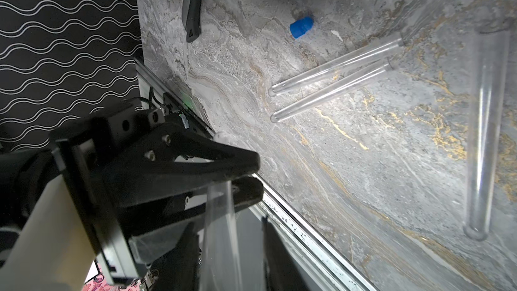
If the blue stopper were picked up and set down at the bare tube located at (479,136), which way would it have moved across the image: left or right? right
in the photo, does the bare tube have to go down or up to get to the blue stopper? up
